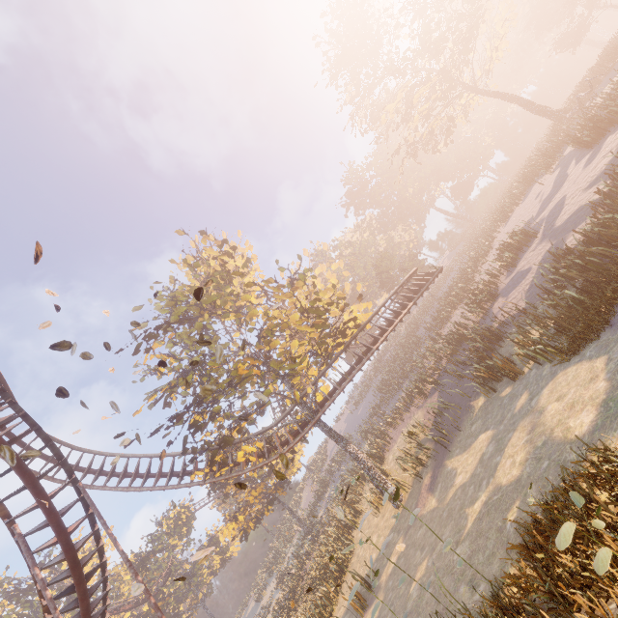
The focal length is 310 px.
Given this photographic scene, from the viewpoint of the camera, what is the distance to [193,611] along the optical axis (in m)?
46.5

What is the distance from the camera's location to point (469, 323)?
2406 cm

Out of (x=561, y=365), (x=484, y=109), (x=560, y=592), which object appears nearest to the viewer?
(x=560, y=592)

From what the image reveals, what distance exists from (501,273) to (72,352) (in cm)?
2439

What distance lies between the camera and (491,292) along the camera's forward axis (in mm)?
22953

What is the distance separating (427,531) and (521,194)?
32.5m

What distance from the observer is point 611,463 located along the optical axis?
4812 mm

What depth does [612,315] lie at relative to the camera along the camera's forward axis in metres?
8.41

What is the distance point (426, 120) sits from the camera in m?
31.1

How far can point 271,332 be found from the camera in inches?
627

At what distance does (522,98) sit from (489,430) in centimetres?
3347

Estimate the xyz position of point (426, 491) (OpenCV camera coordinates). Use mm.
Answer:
(5562, 8675, 14648)

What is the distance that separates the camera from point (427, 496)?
14180mm

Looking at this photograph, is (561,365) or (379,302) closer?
(561,365)

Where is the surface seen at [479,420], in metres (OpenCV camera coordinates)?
(7.68, 5.02, 13.92)

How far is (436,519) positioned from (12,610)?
6762cm

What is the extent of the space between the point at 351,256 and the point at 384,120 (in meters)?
37.5

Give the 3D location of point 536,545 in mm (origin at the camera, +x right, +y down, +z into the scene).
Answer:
(3671, 3811, 4988)

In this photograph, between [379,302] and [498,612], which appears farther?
[379,302]

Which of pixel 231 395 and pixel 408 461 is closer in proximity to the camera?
pixel 231 395

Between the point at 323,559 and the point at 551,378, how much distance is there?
79.3ft

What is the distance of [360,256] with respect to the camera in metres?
61.9

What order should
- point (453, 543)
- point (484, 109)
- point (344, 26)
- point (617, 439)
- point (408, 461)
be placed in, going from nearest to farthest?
point (617, 439)
point (453, 543)
point (408, 461)
point (344, 26)
point (484, 109)
